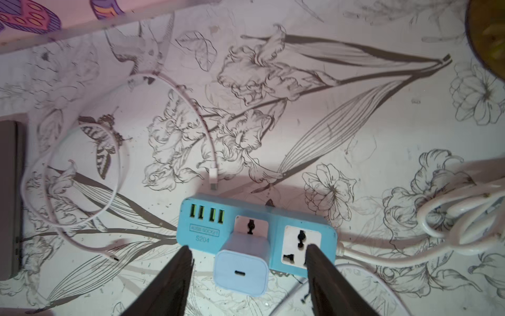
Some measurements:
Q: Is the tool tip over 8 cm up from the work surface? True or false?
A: true
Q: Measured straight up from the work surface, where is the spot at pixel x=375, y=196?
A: Its height is 0.0 cm.
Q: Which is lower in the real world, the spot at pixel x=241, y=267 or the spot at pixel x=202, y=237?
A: The spot at pixel x=202, y=237 is lower.
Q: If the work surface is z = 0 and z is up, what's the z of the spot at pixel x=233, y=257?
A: Its height is 7.2 cm.
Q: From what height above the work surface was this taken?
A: It's 21.1 cm up.
